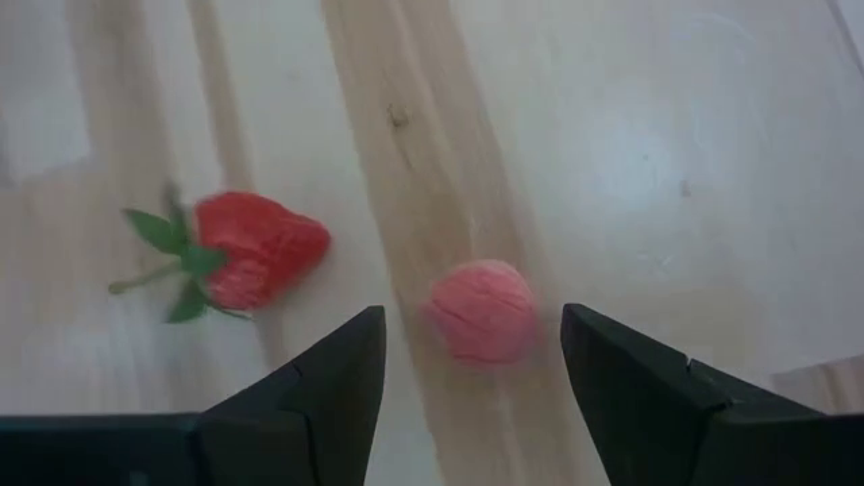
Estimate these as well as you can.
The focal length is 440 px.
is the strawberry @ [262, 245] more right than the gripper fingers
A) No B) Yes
A
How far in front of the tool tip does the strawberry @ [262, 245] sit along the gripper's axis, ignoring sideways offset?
0.6 cm
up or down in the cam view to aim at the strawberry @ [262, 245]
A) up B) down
A
